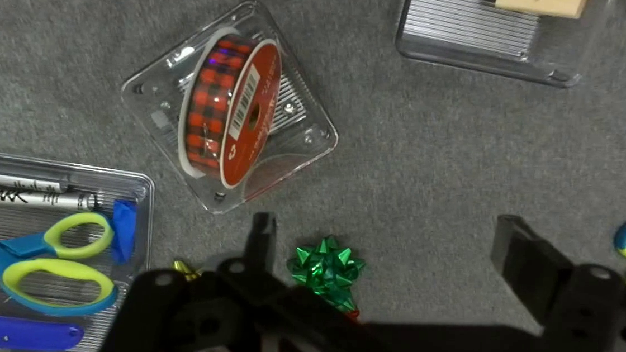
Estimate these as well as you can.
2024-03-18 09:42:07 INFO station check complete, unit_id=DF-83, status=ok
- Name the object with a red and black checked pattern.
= A spool of ribbon
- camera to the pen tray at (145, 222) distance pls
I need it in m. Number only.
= 0.347
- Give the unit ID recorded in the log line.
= DF-83
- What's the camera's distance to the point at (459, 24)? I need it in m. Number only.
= 0.308
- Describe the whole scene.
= Several clear plastic trays sit on a grey fabric-like surface, holding things such as a spool of ribbon, scissors and markers. A shiny green bow lies on the surface near the black gripper fingers at the bottom of the view.
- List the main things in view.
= Clear trays, ribbon spool, scissors, markers, green bow, gripper
